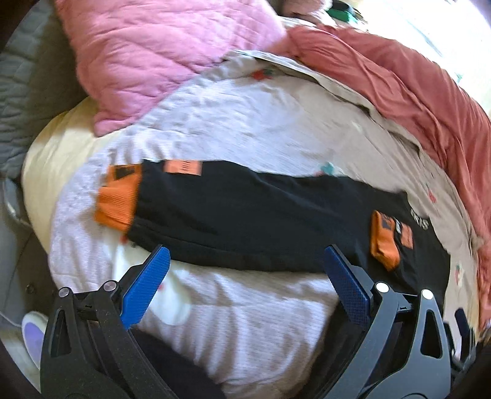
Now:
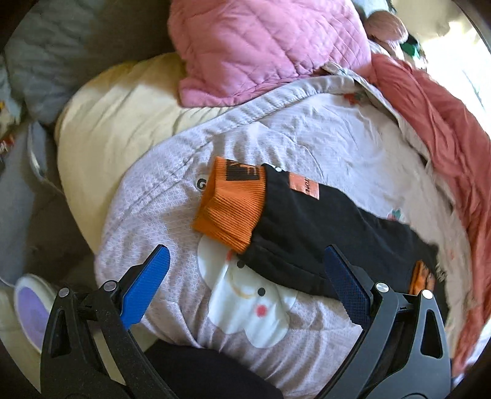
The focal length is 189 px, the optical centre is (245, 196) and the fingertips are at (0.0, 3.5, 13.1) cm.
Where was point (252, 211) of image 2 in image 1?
[128, 198]
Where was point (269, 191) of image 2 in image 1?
[142, 179]
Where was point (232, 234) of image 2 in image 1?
[115, 218]
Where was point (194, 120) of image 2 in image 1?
[103, 144]
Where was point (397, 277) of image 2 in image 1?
[334, 235]
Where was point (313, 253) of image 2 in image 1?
[192, 224]
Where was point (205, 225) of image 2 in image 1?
[100, 217]
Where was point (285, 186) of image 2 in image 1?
[156, 171]
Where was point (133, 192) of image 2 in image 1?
[62, 207]
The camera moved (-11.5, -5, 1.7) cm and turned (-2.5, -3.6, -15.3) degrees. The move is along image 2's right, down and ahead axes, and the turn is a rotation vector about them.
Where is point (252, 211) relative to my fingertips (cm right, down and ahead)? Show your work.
Same point in image 1: (128, 198)
Lens distortion: too large to triangulate
Depth ≈ 16.3 cm
Right of the camera = (x - centre x) * depth / focal length = (252 - 245) * 16.3 / 189 = 0.6 cm
Down from the camera = (y - centre y) * depth / focal length = (211 - 196) * 16.3 / 189 = 1.3 cm
Offset = (right, down, depth) - fingertips = (0.6, 1.3, 16.3) - (0.0, 3.5, 13.1) = (0.6, -2.2, 3.2) cm
Is that point where the fingertips would close? no
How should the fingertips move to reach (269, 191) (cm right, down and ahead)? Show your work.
Same point in image 1: (142, 179)
Lens distortion: too large to triangulate
Depth ≈ 17.5 cm
Right of the camera = (x - centre x) * depth / focal length = (269 - 245) * 17.5 / 189 = 2.2 cm
Down from the camera = (y - centre y) * depth / focal length = (191 - 196) * 17.5 / 189 = -0.5 cm
Offset = (right, down, depth) - fingertips = (2.2, -0.5, 17.5) - (0.0, 3.5, 13.1) = (2.2, -4.0, 4.4) cm
Is that point where the fingertips would close? no
